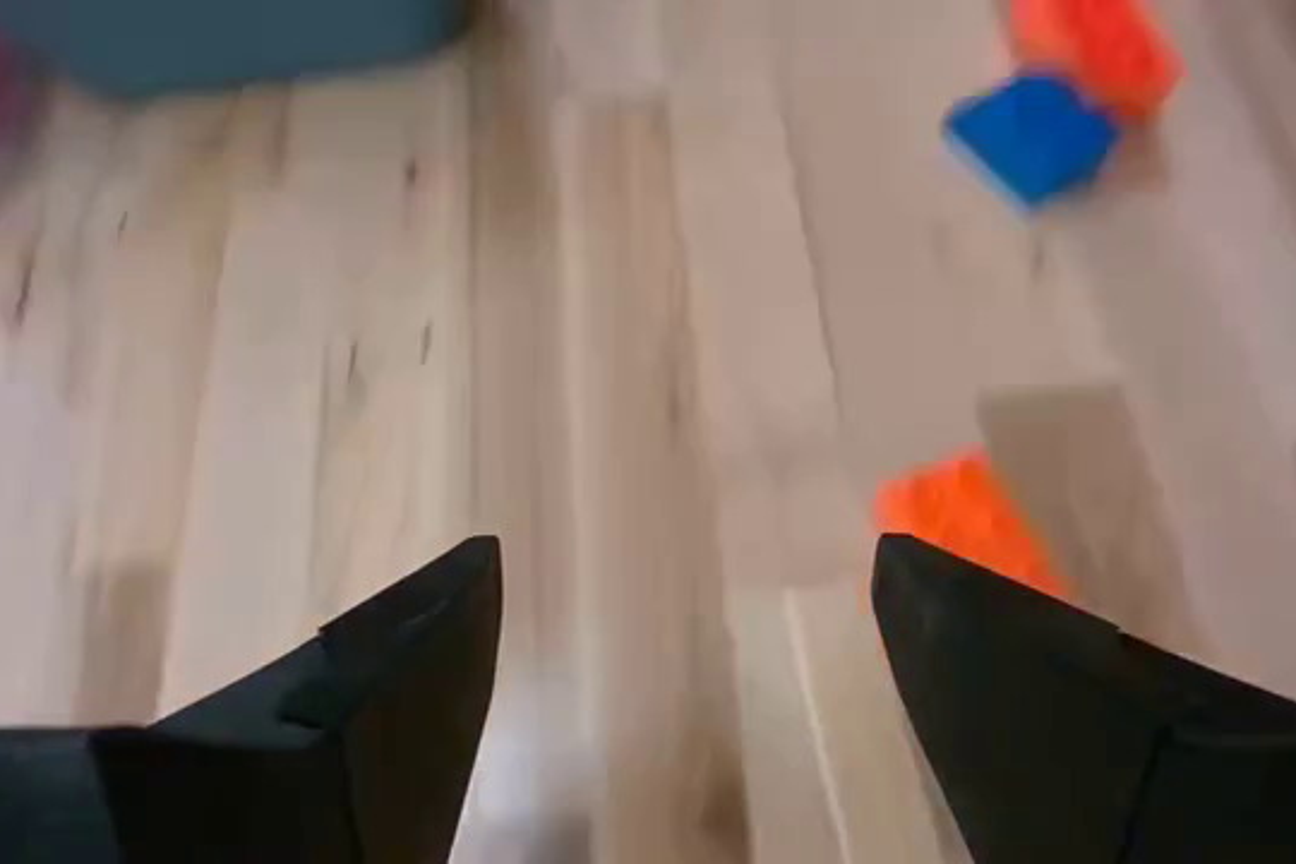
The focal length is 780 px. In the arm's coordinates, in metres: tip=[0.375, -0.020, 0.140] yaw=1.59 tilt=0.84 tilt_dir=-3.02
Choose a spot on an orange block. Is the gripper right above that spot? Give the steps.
Orange block: pixel (963, 519)
Going straight down, the gripper lands at: (705, 718)
Offset right in the image: about 0.076 m
Offset up in the image: about 0.049 m
Image right, in the arm's axes = (cos(yaw), sin(yaw)) = (cos(1.59), sin(1.59)) = (-0.019, 1.000)
Image up, in the arm's axes = (-sin(yaw), cos(yaw)) = (-1.000, -0.019)
Move = offset right * image right + offset up * image up = 0.076 * (-0.019, 1.000) + 0.049 * (-1.000, -0.019) = (-0.050, 0.075) m
New position = tip + move = (0.375, -0.020) + (-0.050, 0.075) = (0.325, 0.055) m
Length of the move = sqrt((-0.050)^2 + 0.075^2) = 0.090 m
Lined up (within 0.02 m)? 0.090 >= 0.02, so no
